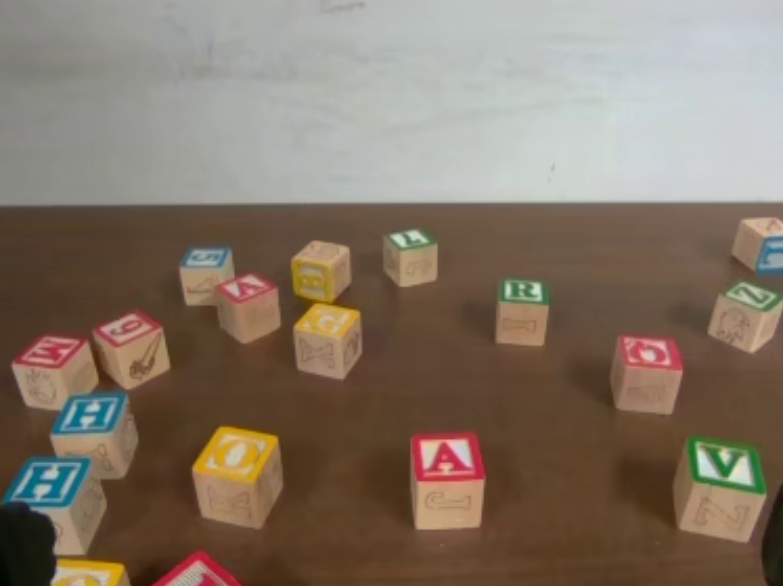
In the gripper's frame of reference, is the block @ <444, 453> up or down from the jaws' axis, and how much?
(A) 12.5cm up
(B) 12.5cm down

B

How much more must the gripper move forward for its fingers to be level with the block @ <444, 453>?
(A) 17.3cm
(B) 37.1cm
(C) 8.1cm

A

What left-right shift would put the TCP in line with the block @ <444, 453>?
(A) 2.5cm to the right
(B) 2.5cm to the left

A

